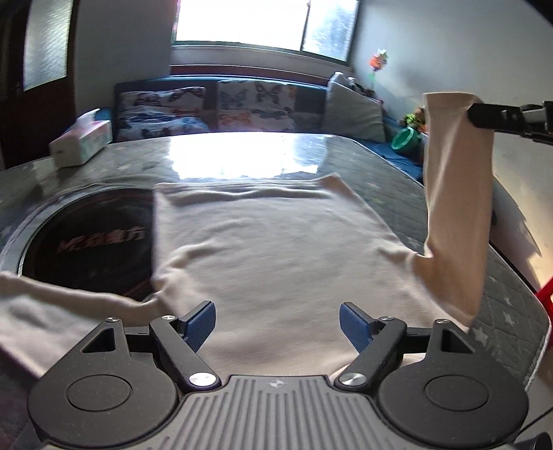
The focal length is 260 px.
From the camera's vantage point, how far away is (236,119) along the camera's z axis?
1684 mm

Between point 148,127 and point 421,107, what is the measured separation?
2305mm

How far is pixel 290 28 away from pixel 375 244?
309.2 centimetres

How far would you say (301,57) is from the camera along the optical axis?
7.612 feet

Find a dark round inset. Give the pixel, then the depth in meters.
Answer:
[90, 239], 0.240 meters

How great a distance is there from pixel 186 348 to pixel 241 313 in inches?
4.90

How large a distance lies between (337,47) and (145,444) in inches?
141.17

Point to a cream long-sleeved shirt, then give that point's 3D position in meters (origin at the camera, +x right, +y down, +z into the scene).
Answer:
(277, 249), at (-0.002, 0.007, 0.261)

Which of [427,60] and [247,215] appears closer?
[247,215]

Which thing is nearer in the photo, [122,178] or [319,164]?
[122,178]

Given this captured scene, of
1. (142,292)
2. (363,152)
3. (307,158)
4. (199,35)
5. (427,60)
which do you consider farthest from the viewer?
(199,35)

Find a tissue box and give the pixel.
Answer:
(83, 142)

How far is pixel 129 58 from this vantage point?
4.245 ft

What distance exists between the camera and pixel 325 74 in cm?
253.1

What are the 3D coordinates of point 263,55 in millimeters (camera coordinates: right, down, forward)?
(-156, -1966, 2174)

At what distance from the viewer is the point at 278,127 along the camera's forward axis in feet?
5.908

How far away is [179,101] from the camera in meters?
1.499

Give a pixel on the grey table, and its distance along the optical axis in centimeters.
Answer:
[373, 166], 54.1 centimeters

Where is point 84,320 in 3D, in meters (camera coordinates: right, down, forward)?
(-0.164, 0.066, 0.162)

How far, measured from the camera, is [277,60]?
7.386ft

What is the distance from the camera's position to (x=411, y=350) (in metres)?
0.082
